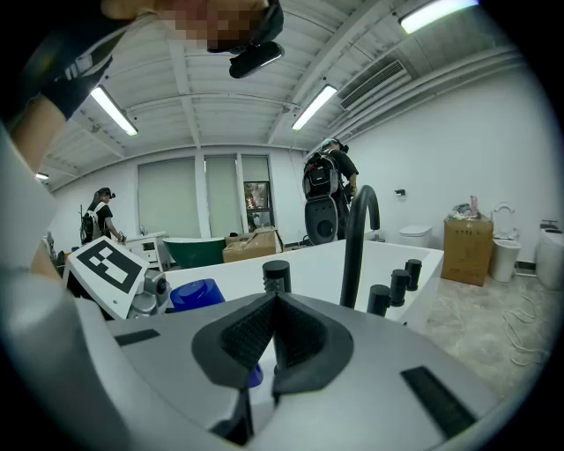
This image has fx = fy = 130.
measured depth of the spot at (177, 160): 2.5 m
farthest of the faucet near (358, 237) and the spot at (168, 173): The spot at (168, 173)
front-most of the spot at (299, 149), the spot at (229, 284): The spot at (229, 284)
